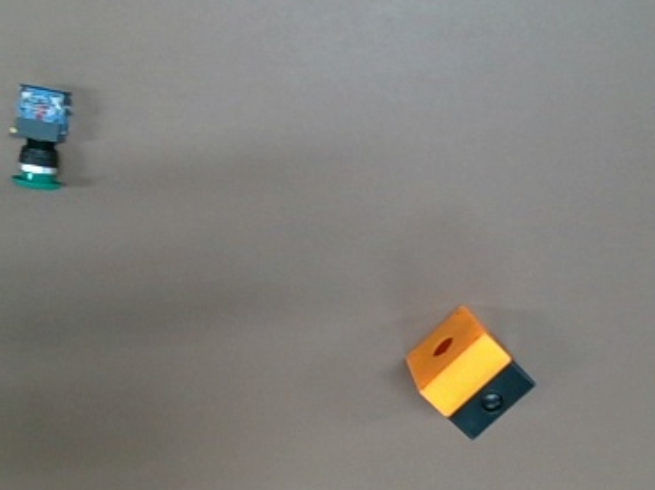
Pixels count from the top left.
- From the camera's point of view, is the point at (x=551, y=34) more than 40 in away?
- No.
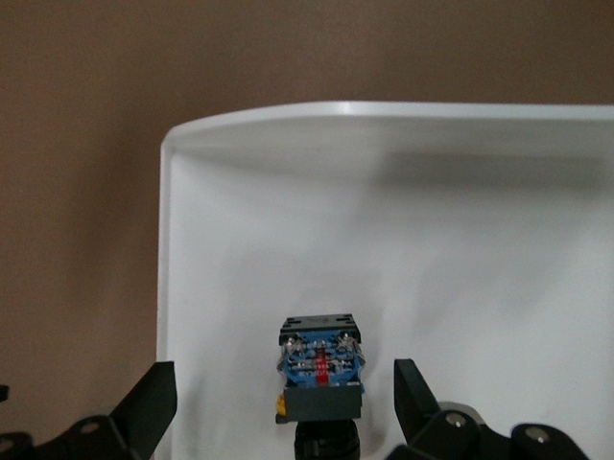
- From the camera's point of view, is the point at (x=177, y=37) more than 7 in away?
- Yes.
